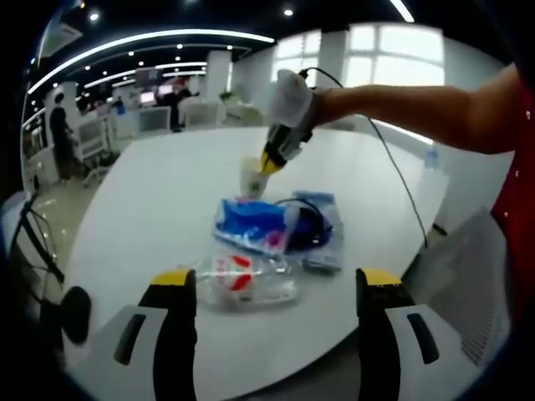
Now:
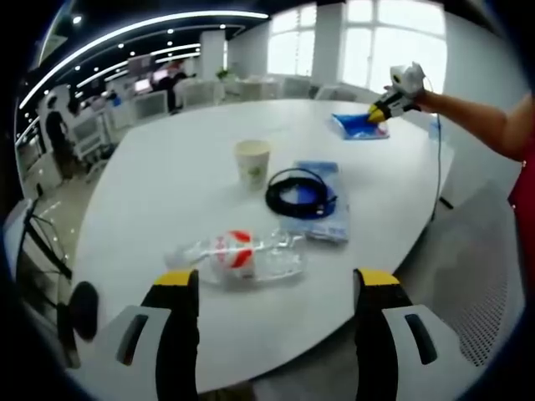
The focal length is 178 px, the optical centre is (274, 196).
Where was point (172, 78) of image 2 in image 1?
[177, 94]
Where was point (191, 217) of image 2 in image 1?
[190, 238]
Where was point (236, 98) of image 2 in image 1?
[237, 122]
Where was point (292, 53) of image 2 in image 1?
hidden
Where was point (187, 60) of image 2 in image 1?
[193, 78]
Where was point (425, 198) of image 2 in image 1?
[418, 225]
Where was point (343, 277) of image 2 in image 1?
[336, 303]
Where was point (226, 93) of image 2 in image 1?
[228, 115]
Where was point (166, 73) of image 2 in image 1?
[171, 89]
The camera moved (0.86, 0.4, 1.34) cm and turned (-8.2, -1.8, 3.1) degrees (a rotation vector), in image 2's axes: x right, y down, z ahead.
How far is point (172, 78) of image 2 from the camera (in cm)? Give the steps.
Match in image 1: (177, 94)
Lens distortion: too large to triangulate
Depth ≈ 162.1 cm
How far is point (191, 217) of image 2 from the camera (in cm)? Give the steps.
Match in image 1: (190, 238)
Lens distortion: too large to triangulate
Depth ≈ 28.1 cm
